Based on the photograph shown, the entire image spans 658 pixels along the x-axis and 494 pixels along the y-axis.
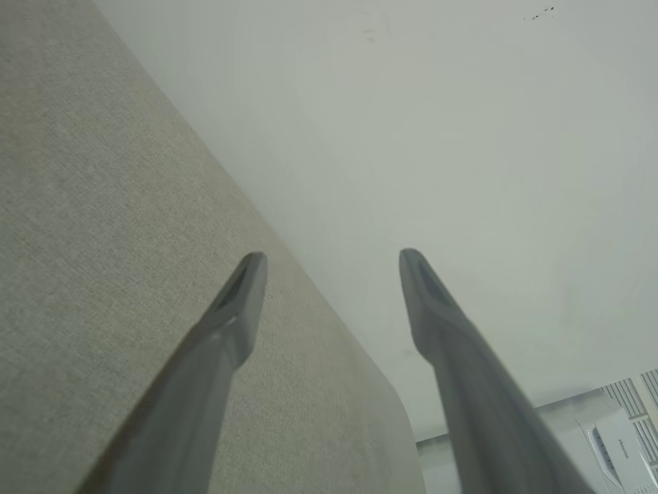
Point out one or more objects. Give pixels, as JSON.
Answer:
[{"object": "white appliance", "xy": [603, 446]}]

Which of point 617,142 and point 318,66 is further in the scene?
point 617,142

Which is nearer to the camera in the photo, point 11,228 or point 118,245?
point 11,228

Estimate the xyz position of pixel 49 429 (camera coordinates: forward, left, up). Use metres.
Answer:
(0.154, 0.127, -0.083)

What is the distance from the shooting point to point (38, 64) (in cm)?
22.8

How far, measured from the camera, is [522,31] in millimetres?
507

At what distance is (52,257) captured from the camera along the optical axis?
18.5 centimetres

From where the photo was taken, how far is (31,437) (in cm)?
14.8

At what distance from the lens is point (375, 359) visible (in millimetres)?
954

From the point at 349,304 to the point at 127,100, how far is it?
0.63 metres

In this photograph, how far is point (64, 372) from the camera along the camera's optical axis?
16.8 centimetres

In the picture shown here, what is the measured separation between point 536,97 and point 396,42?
276 mm

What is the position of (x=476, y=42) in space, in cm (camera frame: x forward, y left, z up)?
(51.5, -23.8, 33.2)

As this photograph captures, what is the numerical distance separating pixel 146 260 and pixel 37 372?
97 millimetres

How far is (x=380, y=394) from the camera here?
1.903 ft

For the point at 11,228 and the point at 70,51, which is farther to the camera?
the point at 70,51

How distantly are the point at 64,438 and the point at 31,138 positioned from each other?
169mm

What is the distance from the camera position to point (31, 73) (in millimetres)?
220
